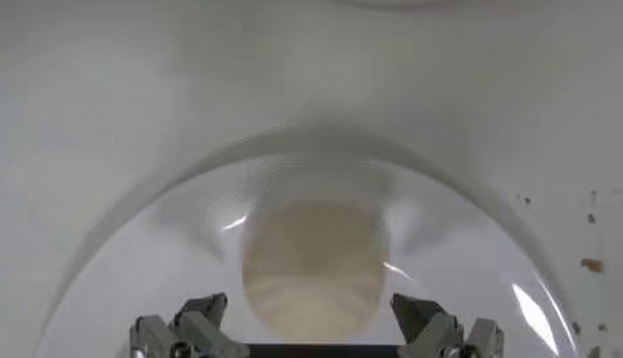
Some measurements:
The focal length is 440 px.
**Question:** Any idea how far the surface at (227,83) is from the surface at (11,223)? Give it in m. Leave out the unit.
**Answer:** 0.161

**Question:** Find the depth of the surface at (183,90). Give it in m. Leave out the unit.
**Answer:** 0.281

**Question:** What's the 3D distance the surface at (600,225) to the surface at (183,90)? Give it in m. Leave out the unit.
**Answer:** 0.284

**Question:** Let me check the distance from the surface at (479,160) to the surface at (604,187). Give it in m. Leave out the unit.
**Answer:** 0.086

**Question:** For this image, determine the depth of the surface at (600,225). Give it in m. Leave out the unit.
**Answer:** 0.291

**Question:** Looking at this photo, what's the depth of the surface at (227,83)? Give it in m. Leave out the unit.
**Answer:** 0.284

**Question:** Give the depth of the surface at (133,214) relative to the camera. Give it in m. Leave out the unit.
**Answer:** 0.265

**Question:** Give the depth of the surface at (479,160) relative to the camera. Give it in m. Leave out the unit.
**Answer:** 0.291

